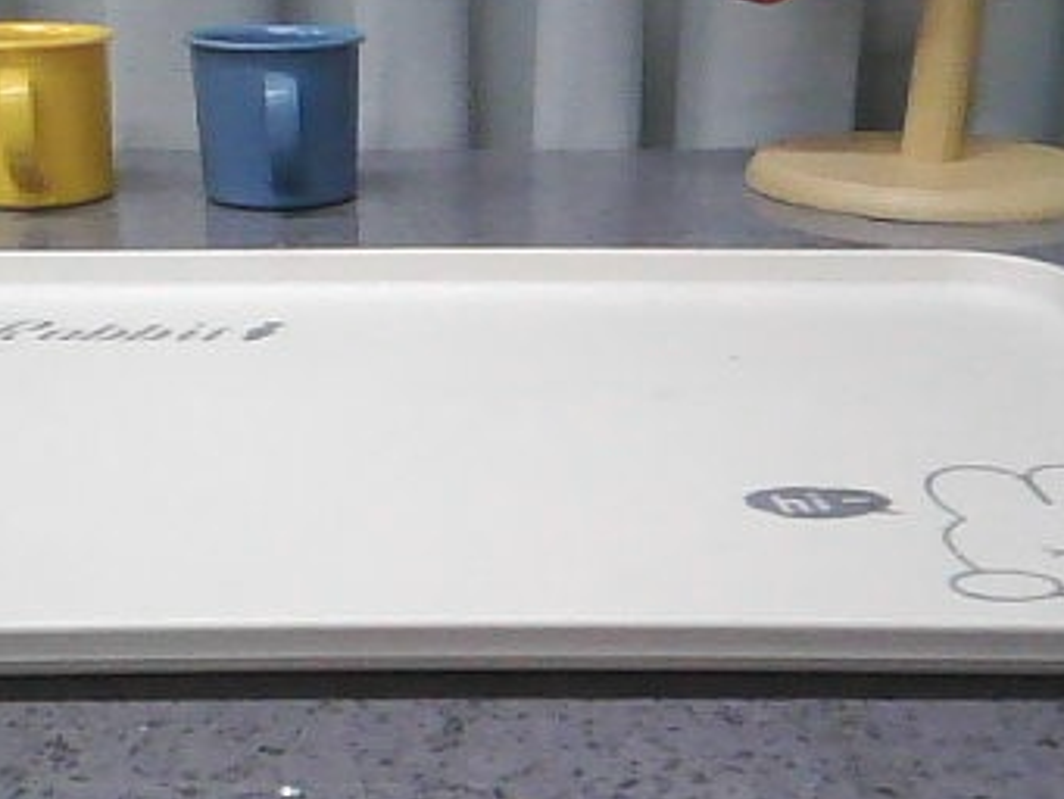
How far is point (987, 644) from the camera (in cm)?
26.4
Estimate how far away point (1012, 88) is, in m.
0.764
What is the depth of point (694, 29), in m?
0.777
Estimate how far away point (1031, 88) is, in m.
0.770
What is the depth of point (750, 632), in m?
0.262
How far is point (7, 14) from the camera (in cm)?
79.5
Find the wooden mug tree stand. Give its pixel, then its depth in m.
(937, 173), 0.663 m
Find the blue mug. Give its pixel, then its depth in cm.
(279, 101), 60.5 cm
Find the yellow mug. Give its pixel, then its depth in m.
(26, 104), 0.605 m
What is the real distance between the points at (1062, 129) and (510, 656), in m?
0.679
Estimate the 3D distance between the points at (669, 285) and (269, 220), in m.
0.206
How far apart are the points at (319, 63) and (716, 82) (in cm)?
24.7
